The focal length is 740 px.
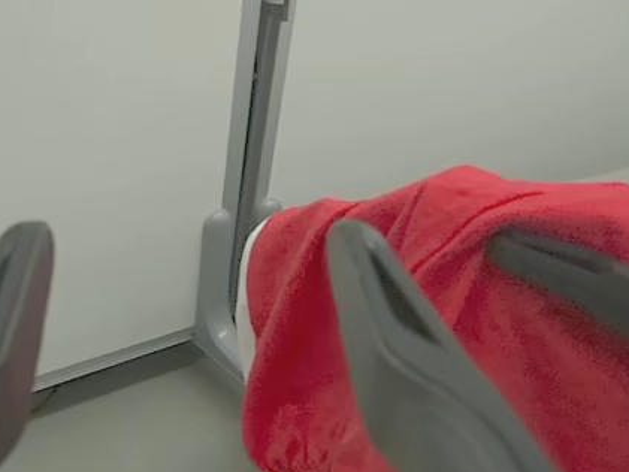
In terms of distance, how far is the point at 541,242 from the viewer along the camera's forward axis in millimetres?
201

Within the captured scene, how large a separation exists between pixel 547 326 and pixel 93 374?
840 mm

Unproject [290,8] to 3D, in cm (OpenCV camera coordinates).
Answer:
(-2.6, -26.0, 82.4)

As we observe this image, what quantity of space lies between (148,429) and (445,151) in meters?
0.585

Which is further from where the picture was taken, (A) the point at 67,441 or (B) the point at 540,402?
(A) the point at 67,441

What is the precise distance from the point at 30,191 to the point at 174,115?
0.579 ft

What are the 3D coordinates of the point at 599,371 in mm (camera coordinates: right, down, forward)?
(72, 34, 198)

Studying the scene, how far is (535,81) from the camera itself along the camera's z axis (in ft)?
3.848

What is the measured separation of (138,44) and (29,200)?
7.63 inches

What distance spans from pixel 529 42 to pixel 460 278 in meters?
0.997

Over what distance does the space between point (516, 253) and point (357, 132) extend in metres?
0.800

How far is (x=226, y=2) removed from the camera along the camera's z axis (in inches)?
30.12

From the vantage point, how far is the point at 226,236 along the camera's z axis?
2.963ft

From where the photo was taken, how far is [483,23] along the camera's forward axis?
1.039 metres

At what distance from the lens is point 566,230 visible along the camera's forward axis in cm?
19.9

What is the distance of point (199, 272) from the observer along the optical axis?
0.915 m

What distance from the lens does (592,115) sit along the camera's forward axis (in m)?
1.315

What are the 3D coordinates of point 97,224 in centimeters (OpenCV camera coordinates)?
(-23.6, -1.2, 77.8)

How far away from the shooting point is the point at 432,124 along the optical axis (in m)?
1.074
